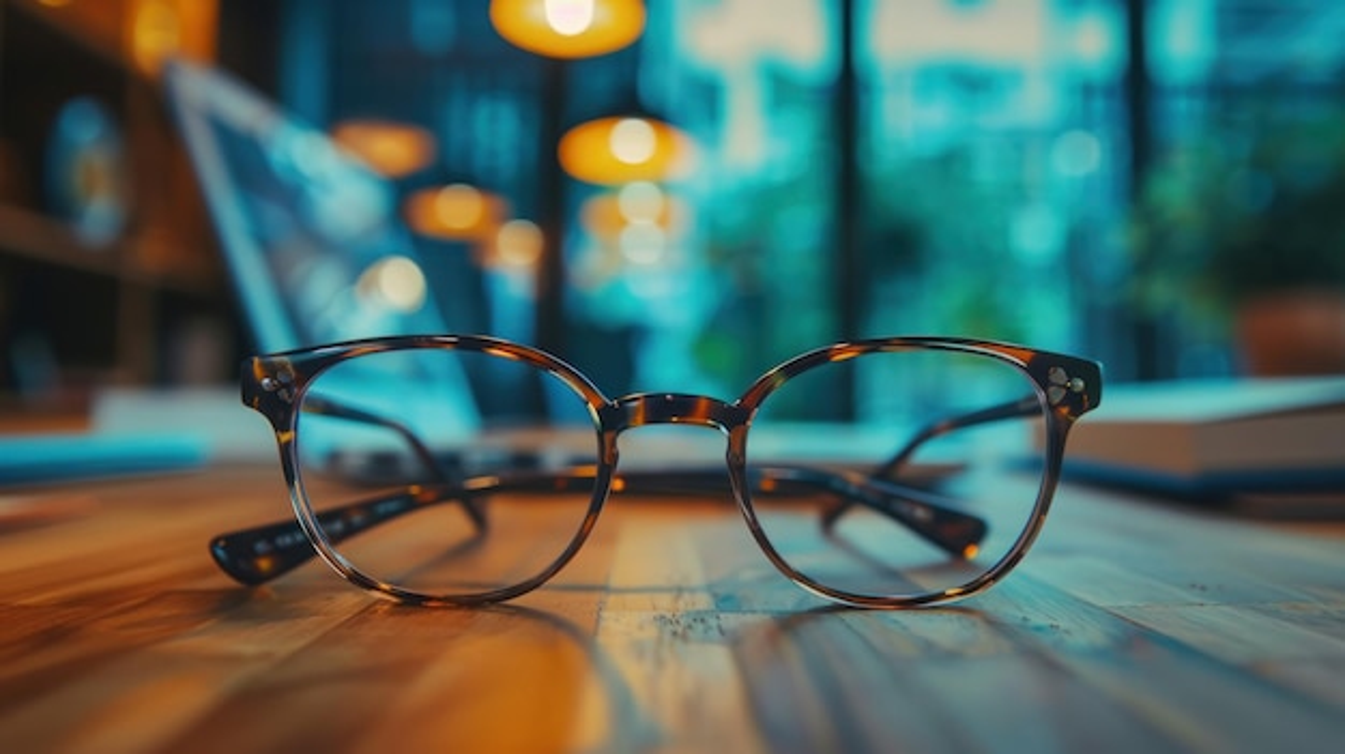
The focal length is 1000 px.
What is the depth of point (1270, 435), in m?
0.212
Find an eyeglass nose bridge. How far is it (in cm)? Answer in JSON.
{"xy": [673, 411], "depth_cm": 15.6}
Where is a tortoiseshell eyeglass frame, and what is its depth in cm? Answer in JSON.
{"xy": [624, 413], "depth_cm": 15.3}
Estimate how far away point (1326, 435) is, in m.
0.210
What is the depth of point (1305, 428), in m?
0.211
